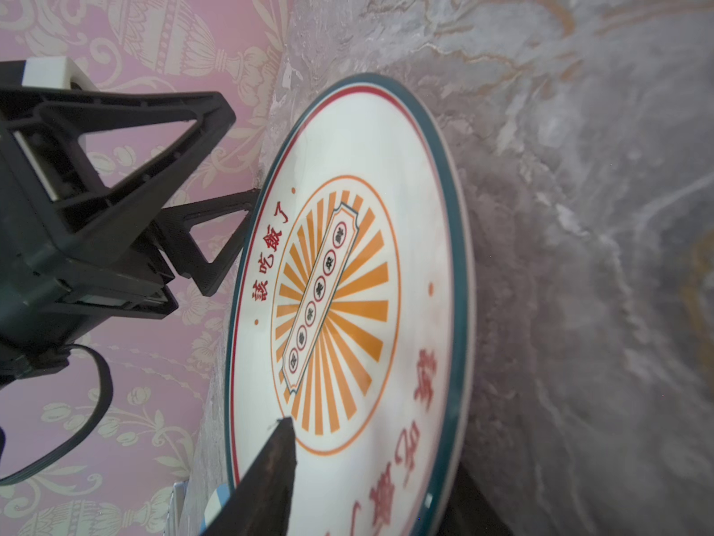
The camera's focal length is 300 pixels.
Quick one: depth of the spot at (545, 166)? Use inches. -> 3
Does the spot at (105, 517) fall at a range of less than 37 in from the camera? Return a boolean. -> True
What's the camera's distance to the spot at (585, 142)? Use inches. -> 3
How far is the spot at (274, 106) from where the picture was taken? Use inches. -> 12
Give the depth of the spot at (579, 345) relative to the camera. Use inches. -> 3
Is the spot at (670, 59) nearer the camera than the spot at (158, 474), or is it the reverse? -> spot at (670, 59)
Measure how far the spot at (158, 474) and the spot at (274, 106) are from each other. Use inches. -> 18
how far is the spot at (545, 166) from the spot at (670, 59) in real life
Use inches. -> 1
